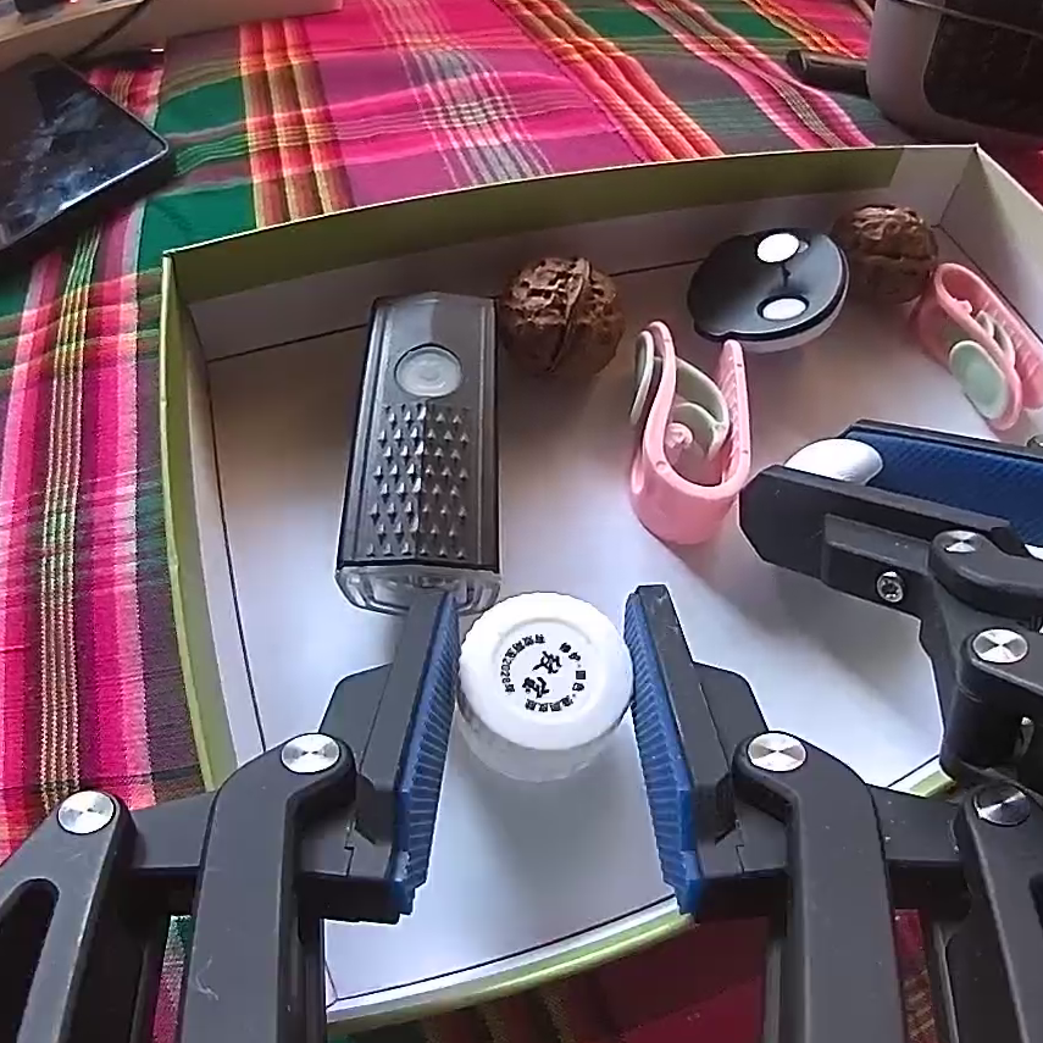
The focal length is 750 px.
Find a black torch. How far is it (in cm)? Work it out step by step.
Position in the image: (426, 445)
Edges: (351, 452), (495, 452)
Span in pixels = 495 - 351 = 144 px
True span: about 2.6 cm
Distance from the camera = focal length * true span / span in pixels = 750 * 2.6 / 144 = 13.5 cm
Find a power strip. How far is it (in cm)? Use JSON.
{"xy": [112, 0], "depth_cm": 27.8}
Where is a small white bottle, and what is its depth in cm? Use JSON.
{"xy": [541, 669], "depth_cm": 10.8}
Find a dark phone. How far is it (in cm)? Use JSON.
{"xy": [40, 150], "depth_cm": 21.8}
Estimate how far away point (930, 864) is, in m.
0.062
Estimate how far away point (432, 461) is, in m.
0.132
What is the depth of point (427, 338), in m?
0.151
